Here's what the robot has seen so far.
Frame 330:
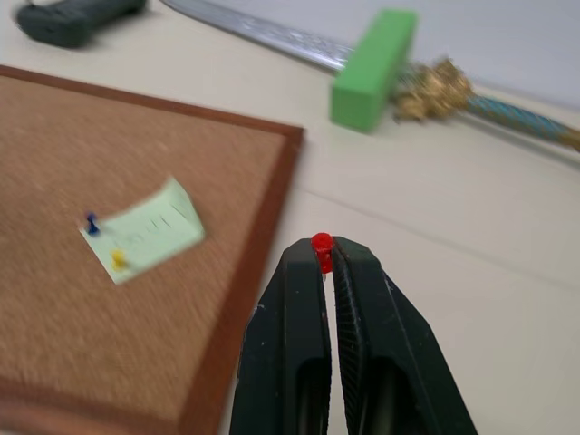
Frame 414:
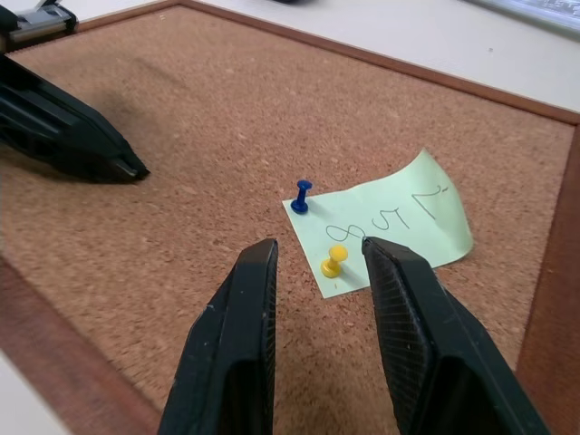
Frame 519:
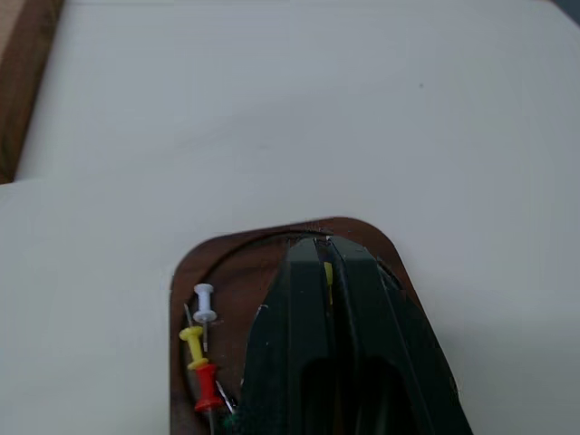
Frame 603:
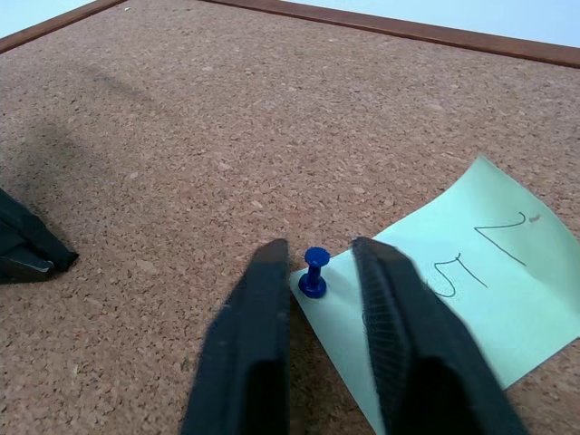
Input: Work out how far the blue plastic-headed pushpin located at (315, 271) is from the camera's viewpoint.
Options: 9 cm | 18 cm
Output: 9 cm
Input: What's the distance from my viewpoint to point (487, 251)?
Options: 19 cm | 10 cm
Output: 10 cm
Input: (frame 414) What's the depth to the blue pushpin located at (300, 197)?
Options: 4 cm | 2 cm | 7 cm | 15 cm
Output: 15 cm
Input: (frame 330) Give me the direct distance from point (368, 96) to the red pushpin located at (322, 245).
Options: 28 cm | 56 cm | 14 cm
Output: 28 cm
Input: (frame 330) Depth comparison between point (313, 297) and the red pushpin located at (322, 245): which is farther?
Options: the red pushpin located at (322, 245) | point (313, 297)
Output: the red pushpin located at (322, 245)
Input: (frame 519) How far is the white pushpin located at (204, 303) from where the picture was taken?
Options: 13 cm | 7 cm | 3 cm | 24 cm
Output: 13 cm
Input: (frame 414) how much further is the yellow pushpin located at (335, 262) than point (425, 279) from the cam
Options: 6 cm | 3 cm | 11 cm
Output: 6 cm
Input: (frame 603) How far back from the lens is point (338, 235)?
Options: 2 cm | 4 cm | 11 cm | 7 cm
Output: 11 cm
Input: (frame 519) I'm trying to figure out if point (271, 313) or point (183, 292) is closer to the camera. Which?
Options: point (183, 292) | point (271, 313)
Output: point (271, 313)
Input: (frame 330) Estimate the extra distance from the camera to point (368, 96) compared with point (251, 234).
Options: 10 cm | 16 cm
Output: 10 cm
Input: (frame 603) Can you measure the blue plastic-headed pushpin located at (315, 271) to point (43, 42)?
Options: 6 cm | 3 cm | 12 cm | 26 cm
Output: 26 cm
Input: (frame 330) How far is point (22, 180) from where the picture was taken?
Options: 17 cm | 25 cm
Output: 25 cm
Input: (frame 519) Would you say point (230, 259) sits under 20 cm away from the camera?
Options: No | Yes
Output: Yes
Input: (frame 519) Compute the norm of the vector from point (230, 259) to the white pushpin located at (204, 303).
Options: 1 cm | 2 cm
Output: 2 cm
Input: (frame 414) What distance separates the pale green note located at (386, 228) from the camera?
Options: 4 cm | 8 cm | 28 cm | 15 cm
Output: 15 cm
